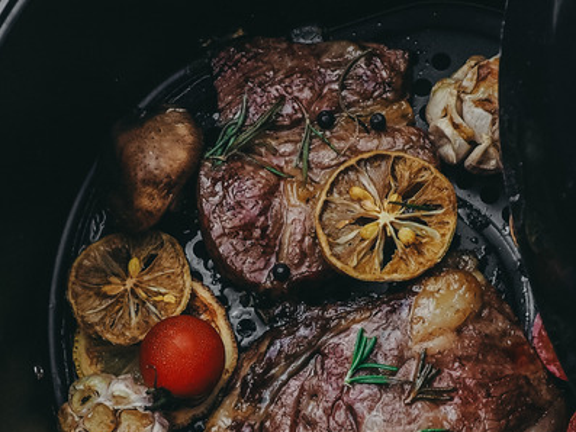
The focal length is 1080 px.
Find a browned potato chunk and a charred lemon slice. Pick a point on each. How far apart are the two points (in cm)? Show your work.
Browned potato chunk: pixel (153, 165), depth ≈ 38.1 cm
Charred lemon slice: pixel (131, 355), depth ≈ 39.8 cm
Difference across the image ≈ 6.9 cm
Depth difference = 39.8 - 38.1 = 1.7 cm
Total distance = sqrt(difference across the image^2 + depth difference^2) = sqrt(6.9^2 + 1.7^2) = 7.1 cm
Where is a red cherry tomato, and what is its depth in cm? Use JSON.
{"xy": [183, 357], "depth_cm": 37.0}
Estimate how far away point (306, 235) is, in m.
0.387
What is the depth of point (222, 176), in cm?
38.7
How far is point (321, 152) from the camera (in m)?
0.391
